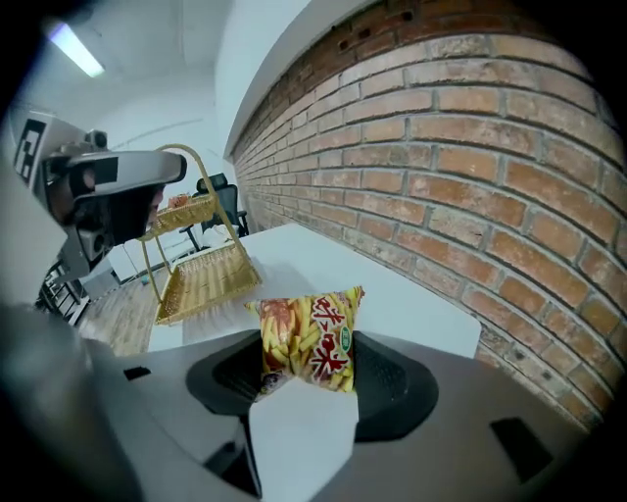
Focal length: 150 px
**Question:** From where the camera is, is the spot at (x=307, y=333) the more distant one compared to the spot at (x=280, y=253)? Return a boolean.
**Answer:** false

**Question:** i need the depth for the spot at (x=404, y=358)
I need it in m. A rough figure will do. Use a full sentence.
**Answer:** The camera sees the spot at (x=404, y=358) at a depth of 0.05 metres.

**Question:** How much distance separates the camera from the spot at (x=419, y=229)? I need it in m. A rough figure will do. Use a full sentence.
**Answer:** Measured from the camera, the spot at (x=419, y=229) is 0.28 metres away.

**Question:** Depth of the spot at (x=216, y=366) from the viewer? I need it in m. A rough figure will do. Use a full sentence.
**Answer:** The spot at (x=216, y=366) appears at a camera distance of 0.05 metres.

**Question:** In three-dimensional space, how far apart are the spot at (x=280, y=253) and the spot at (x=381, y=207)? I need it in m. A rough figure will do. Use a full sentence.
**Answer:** The 3D distance between the spot at (x=280, y=253) and the spot at (x=381, y=207) comes to 0.33 metres.

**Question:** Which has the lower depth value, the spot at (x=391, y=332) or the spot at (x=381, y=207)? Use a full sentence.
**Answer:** For the spot at (x=391, y=332) versus the spot at (x=381, y=207), closer to the camera is the spot at (x=391, y=332).

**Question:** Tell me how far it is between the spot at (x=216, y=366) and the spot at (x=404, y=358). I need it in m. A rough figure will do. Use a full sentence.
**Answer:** Between the spot at (x=216, y=366) and the spot at (x=404, y=358), the distance is 0.08 metres.

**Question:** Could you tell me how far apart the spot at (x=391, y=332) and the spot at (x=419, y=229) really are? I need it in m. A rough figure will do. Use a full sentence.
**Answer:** The Euclidean distance from the spot at (x=391, y=332) to the spot at (x=419, y=229) measures 0.22 metres.

